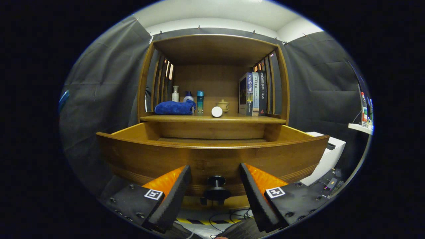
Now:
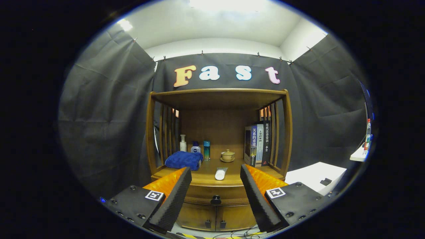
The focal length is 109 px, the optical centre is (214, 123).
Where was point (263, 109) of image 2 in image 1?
[257, 65]
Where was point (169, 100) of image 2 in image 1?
[166, 46]
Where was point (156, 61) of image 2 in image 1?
[152, 36]
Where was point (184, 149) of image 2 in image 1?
[176, 100]
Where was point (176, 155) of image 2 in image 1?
[168, 102]
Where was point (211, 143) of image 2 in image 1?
[204, 95]
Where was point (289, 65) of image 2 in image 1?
[283, 45]
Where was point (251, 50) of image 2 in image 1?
[247, 29]
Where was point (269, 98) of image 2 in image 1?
[263, 50]
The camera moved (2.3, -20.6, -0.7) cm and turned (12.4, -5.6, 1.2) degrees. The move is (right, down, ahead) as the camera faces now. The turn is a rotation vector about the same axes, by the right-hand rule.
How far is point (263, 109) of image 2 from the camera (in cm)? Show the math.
Match in image 1: (257, 65)
Lens distortion: too large to triangulate
Depth ≈ 62.3 cm
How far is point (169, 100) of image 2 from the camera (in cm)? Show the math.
Match in image 1: (166, 46)
Lens distortion: too large to triangulate
Depth ≈ 48.8 cm
